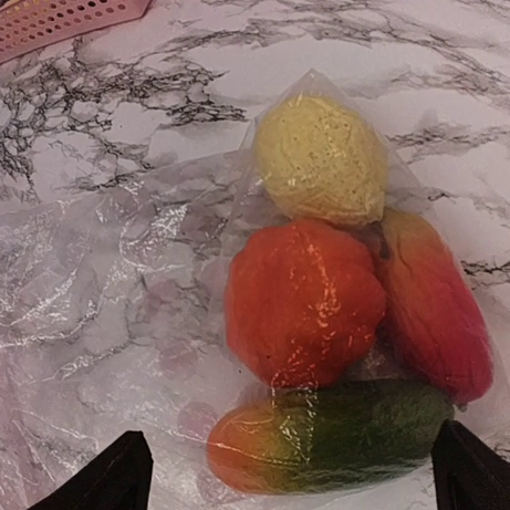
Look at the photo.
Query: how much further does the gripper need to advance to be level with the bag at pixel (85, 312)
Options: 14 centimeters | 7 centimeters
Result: 14 centimeters
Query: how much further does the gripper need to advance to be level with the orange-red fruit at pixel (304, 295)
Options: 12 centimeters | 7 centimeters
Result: 7 centimeters
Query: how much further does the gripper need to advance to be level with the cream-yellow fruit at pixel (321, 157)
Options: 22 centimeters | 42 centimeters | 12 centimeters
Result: 12 centimeters
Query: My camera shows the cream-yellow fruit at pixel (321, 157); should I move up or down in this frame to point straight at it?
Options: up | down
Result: up
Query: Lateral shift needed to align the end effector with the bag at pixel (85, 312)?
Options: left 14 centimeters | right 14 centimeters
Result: left 14 centimeters
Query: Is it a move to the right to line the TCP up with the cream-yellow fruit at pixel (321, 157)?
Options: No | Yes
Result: Yes
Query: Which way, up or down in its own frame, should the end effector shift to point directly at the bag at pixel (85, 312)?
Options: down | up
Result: down
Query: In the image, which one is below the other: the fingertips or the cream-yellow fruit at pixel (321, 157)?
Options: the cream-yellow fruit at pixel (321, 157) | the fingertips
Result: the fingertips
